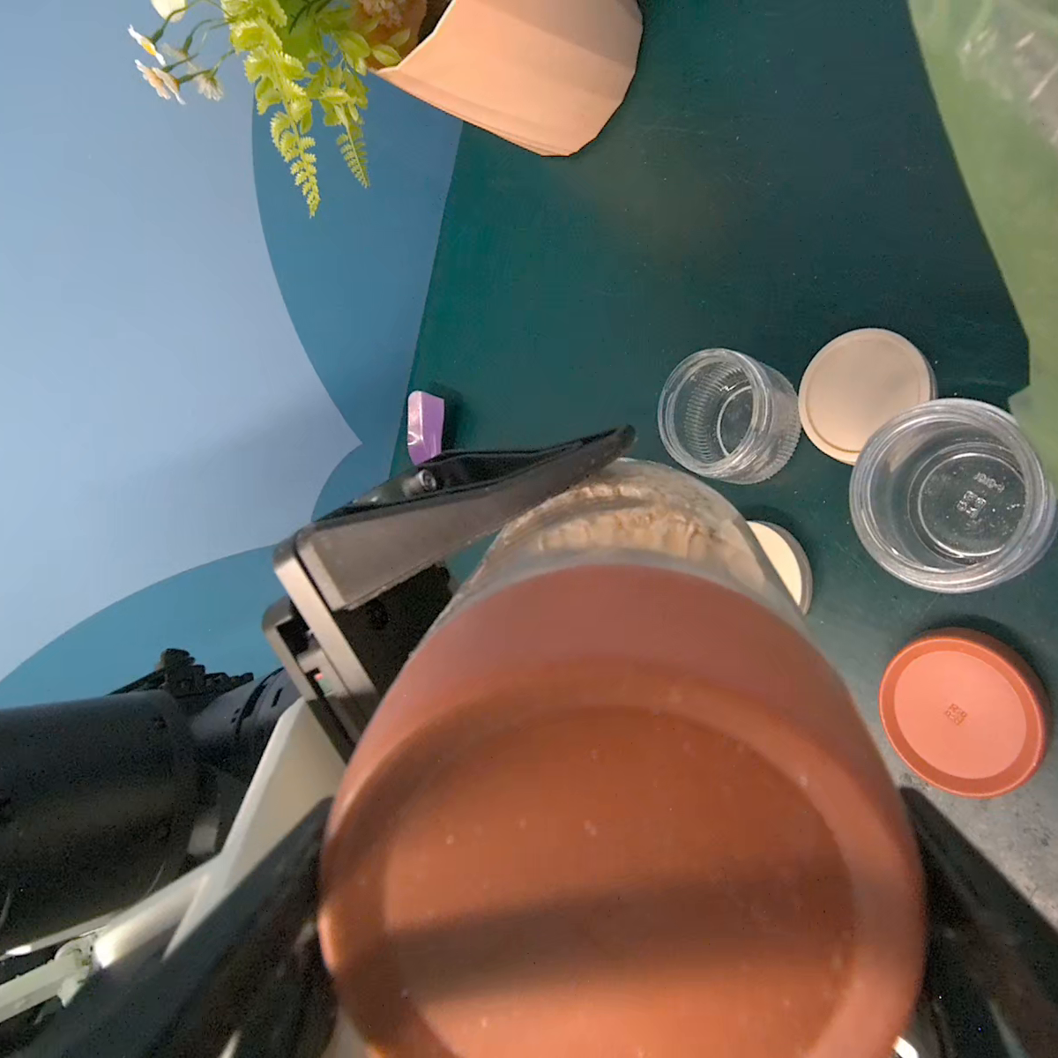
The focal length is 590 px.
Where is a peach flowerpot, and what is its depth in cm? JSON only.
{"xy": [529, 68], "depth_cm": 46.0}
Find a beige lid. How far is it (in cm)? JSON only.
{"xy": [870, 380], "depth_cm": 37.1}
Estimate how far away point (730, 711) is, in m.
0.064
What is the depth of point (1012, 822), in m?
0.324
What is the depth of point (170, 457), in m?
0.622
